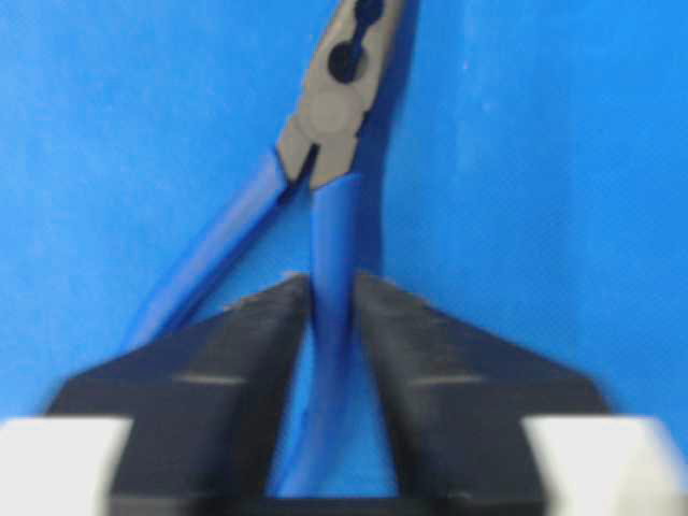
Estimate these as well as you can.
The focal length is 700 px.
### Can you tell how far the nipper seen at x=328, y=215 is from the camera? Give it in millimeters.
142 millimeters

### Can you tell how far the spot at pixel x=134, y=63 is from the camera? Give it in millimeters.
165 millimeters

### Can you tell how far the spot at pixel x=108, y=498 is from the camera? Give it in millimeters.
69 millimeters

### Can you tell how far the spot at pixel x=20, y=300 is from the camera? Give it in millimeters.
173 millimeters

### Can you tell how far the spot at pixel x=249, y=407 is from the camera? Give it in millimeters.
83 millimeters

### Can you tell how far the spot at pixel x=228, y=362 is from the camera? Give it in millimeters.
95 millimeters

